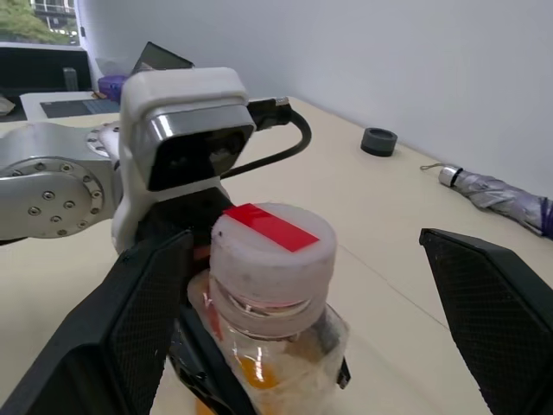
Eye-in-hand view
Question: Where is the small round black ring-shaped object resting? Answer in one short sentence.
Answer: It is resting on the pale table.

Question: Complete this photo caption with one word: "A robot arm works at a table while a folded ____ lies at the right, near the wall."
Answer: Umbrella

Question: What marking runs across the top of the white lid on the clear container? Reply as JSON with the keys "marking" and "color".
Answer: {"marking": "stripe", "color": "red"}

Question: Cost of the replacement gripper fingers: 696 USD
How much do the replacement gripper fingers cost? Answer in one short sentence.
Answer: The replacement gripper fingers cost 696 USD.

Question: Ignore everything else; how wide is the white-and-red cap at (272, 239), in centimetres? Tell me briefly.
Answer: Probably around 3.9 cm.

